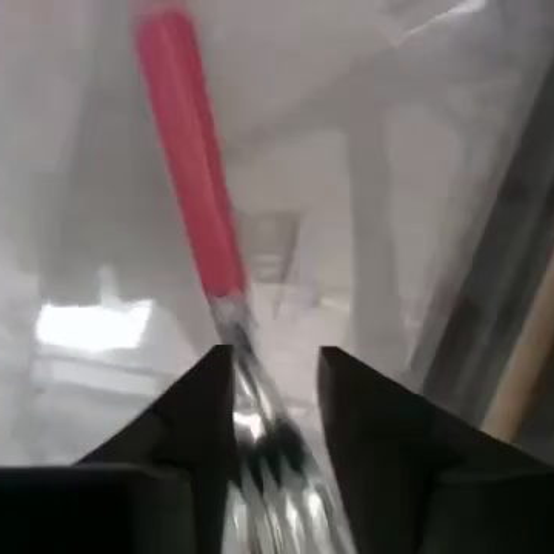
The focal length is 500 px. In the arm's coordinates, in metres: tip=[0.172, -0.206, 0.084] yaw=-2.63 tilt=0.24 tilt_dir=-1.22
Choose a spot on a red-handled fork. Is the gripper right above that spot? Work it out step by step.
Red-handled fork: pixel (193, 170)
Going straight down, the gripper lands at: (247, 302)
Gap right in the picture ≈ -0.021 m
Gap up in the picture ≈ 0.051 m
Picture right, in the arm's axes = (cos(yaw), sin(yaw)) = (cos(-2.63), sin(-2.63)) = (-0.872, -0.490)
Picture up, in the arm's axes = (-sin(yaw), cos(yaw)) = (0.490, -0.872)
Move = gap right × picture right + gap up × picture up = -0.021 × (-0.872, -0.490) + 0.051 × (0.490, -0.872) = (0.043, -0.034) m
Goal = tip + move = (0.172, -0.206) + (0.043, -0.034) = (0.215, -0.240) m
Length of the move = √(0.043² + (-0.034)²) = 0.055 m
Lined up (within 0.02 m)? 0.055 ≥ 0.02, so no
